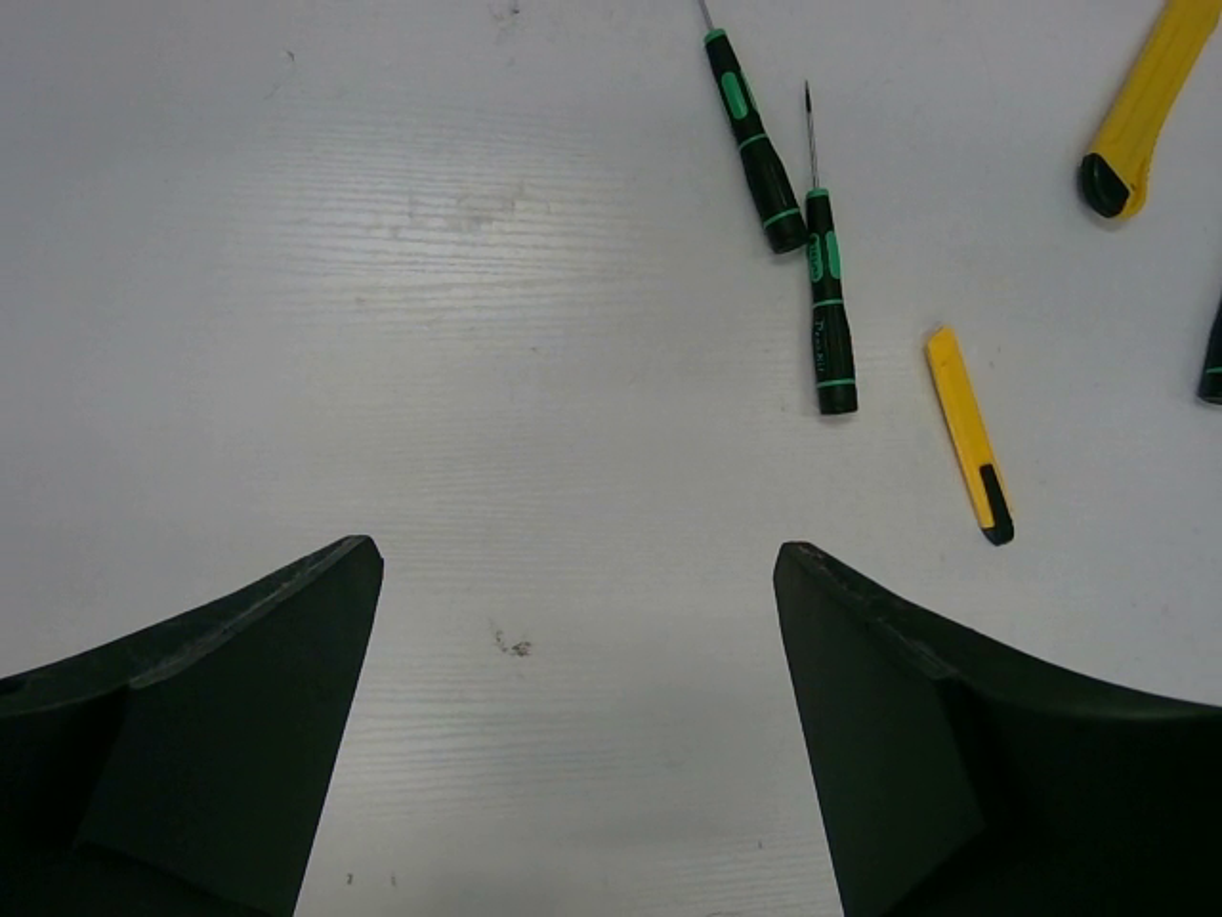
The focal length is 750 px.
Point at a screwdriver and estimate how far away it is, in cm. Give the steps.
Location: (829, 325)
Opposite edges: (808, 84), (838, 413)
Apparent size = √((838 - 808)² + (413 - 84)²) = 330 px
Physical size ≈ 14.5 cm
Distance = focal length × physical size / apparent size = 750 × 14.5 / 330 = 33.0 cm
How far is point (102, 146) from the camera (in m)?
0.301
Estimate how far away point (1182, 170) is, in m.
0.341
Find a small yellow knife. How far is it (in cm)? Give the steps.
Location: (986, 488)
Opposite edges: (936, 331), (1003, 542)
Apparent size = √((1003 - 936)² + (542 - 331)²) = 221 px
Physical size ≈ 10.0 cm
Distance = focal length × physical size / apparent size = 750 × 10.0 / 221 = 33.9 cm
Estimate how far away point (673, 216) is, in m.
0.322
